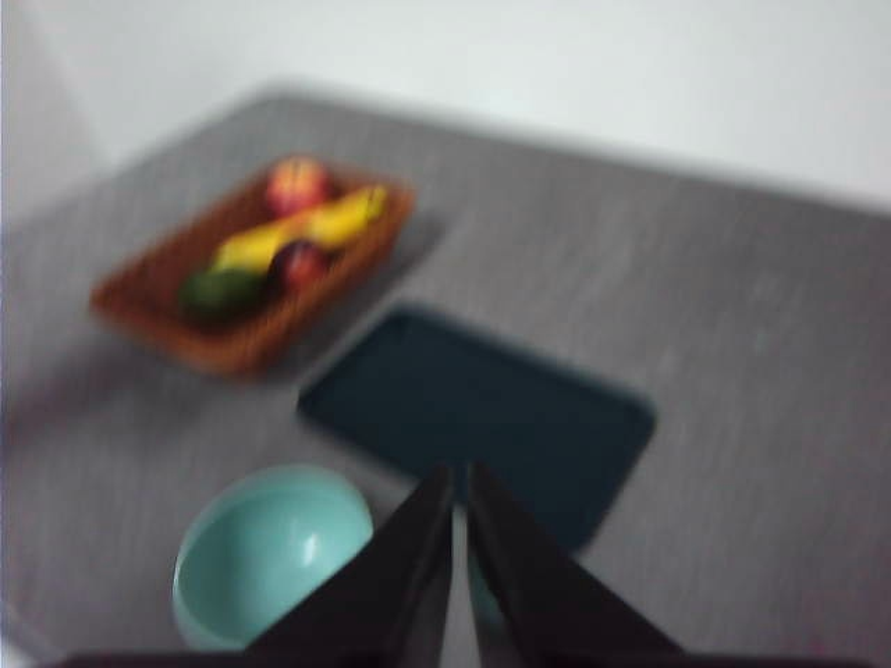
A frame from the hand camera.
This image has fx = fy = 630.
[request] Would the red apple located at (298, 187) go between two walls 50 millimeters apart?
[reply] No
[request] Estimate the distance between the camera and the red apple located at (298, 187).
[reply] 687 millimeters
